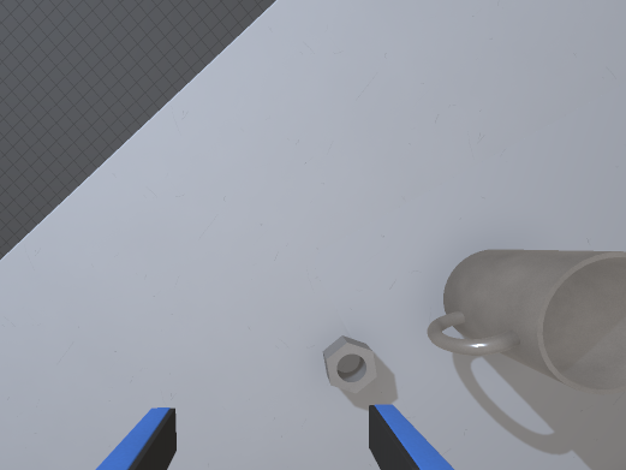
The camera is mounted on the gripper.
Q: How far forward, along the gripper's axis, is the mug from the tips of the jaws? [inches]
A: 4.7
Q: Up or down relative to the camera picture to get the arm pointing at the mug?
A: up
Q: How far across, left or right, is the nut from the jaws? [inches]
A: 2.8 to the right
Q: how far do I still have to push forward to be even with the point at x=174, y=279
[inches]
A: 6.6
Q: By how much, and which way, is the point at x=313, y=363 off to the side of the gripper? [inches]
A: 1.4 to the right
